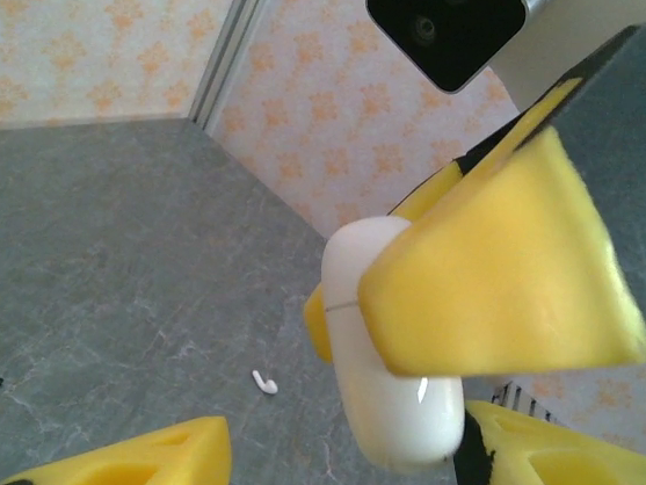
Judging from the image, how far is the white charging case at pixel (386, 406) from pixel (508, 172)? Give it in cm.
about 4.2 cm
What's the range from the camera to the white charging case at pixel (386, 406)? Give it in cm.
about 7.5 cm
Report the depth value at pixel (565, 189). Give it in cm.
about 6.3 cm
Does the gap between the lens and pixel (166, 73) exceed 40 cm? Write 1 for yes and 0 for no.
1
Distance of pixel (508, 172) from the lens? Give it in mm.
about 63 mm
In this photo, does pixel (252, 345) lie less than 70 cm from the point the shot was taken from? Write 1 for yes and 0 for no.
1
